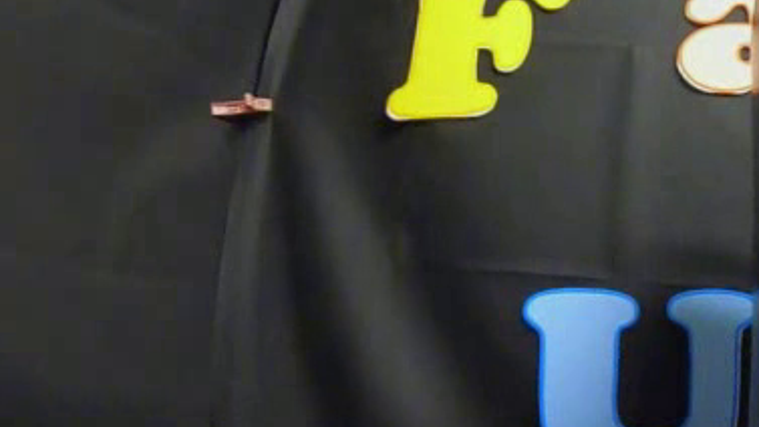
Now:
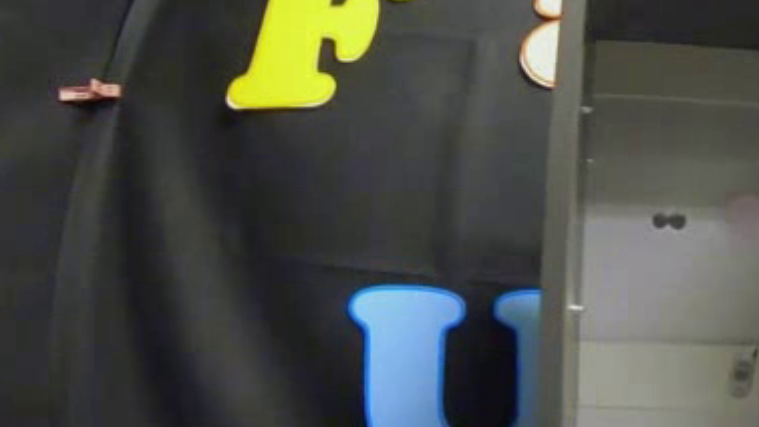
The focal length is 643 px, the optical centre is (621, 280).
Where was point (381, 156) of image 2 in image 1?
[546, 163]
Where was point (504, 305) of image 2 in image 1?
[677, 305]
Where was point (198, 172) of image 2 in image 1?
[361, 182]
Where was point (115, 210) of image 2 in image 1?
[273, 220]
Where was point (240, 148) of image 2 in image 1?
[402, 157]
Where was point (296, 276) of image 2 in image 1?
[471, 282]
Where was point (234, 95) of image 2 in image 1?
[395, 107]
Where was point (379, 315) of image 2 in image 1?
[553, 318]
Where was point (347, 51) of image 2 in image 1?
[505, 61]
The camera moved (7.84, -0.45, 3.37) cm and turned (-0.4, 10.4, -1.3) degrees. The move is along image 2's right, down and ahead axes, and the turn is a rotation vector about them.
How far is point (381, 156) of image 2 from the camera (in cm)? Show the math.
In image 1: (546, 163)
Lens distortion: too large to triangulate
Depth: about 88.6 cm
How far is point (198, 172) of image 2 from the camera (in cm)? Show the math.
In image 1: (361, 182)
Lens distortion: too large to triangulate
Depth: about 83.3 cm
